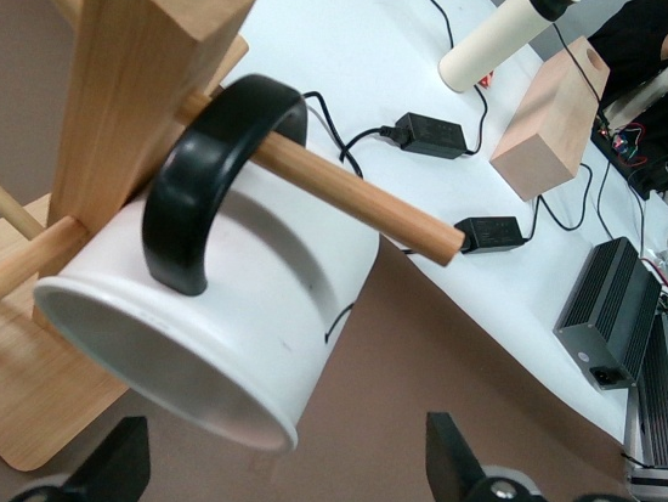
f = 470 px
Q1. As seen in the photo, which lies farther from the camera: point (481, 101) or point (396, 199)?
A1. Point (481, 101)

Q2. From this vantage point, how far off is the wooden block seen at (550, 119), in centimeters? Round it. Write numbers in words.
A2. Seventy-five centimetres

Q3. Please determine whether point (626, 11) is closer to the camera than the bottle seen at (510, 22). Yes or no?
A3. No

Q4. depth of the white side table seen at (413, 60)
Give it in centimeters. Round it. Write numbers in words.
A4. Seventy-five centimetres

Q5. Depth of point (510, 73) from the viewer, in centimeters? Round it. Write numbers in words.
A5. Ninety-three centimetres

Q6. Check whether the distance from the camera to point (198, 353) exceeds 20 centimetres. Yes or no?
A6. No

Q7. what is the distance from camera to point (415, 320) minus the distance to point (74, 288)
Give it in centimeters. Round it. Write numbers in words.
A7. Forty-four centimetres

